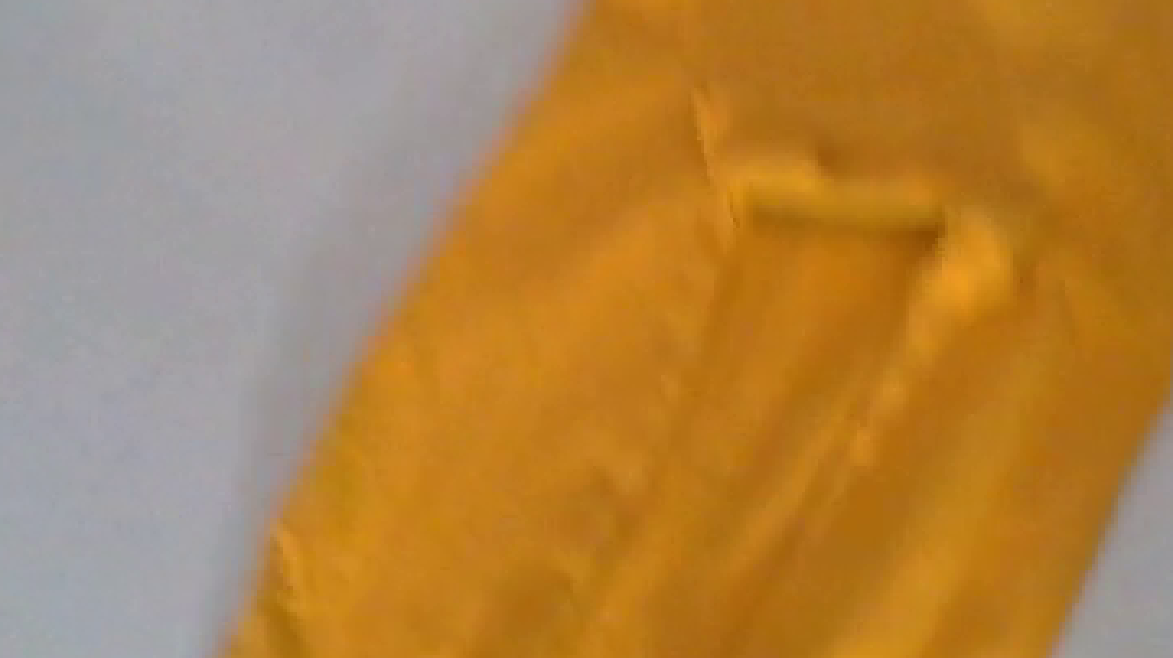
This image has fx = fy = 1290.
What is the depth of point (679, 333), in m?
0.41
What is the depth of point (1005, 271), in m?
0.38
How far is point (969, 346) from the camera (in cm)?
37.9
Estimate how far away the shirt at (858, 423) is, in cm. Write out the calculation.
Actual size ~ 23.3 cm
Endpoints: (447, 230), (1099, 536)
Size in pixels = sqrt((1099 - 447)**2 + (536 - 230)**2) = 720 px
Distance from the camera = focal length * actual size / size in pixels = 1290 * 23.3 / 720 = 41.7 cm
